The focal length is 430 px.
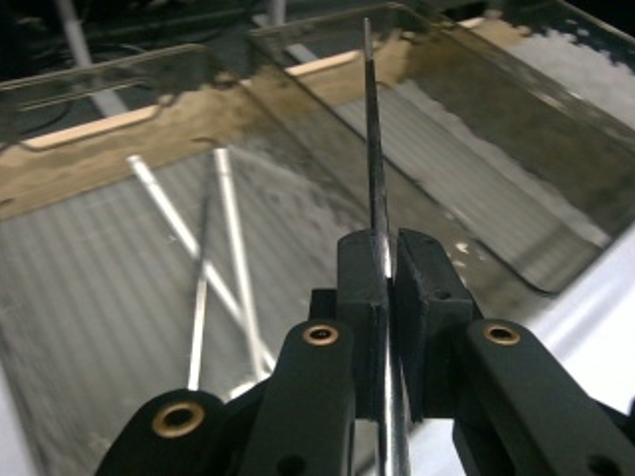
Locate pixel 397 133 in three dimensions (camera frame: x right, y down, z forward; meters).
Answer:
(0.070, -0.090, 0.369)

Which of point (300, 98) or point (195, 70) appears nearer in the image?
point (300, 98)

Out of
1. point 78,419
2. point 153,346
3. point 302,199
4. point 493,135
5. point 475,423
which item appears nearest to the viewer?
point 475,423

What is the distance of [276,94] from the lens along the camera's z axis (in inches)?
11.51

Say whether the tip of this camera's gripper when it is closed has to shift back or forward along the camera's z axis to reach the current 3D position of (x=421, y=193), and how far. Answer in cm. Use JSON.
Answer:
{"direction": "forward", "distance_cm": 10.6}

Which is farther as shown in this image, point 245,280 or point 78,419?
point 245,280

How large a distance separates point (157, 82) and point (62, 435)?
0.21 metres

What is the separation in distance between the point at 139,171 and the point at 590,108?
0.32m

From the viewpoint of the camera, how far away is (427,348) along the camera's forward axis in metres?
0.08

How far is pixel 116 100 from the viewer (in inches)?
10.88

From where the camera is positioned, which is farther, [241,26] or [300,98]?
[241,26]

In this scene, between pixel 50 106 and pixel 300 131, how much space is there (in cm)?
14.6

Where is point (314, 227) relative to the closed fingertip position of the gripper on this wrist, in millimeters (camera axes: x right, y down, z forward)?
(-18, -14, 148)

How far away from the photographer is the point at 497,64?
1.100ft

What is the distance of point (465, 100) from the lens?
35.5 centimetres

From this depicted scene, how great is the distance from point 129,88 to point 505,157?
287mm

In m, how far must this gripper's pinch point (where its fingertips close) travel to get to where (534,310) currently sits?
0.12

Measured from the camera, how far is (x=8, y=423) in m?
0.20

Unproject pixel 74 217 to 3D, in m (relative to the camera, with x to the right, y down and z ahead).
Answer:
(-0.152, -0.013, 0.279)

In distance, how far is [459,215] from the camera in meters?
0.32

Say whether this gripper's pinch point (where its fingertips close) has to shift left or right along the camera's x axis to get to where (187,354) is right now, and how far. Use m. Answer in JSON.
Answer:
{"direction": "left", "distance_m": 0.085}

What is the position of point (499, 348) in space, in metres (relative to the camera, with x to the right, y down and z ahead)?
(0.028, 0.017, 0.066)

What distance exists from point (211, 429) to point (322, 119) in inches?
9.02

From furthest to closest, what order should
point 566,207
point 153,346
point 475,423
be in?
point 566,207
point 153,346
point 475,423

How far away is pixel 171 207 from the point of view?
0.956 ft

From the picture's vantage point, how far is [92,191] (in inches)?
11.52

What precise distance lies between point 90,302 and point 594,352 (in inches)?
11.79
